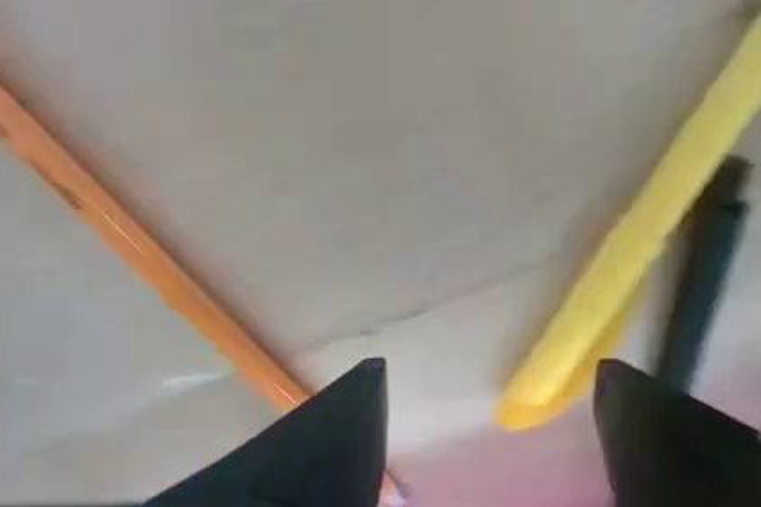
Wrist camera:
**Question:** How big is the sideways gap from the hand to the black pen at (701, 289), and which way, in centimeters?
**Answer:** Right by 5.0 cm

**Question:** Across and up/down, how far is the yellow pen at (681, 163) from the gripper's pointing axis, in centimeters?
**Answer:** Right by 3.8 cm, up by 3.8 cm

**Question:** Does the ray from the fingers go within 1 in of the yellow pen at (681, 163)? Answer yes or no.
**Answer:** No

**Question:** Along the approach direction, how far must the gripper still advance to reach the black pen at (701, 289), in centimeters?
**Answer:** 3.3 cm

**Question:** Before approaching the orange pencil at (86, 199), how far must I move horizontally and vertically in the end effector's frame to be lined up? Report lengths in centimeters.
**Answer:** Left by 8.7 cm, up by 3.0 cm

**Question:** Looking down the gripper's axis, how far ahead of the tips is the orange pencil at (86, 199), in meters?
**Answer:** 0.026 m

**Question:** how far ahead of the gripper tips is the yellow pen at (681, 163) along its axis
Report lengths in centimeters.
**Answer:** 2.3 cm

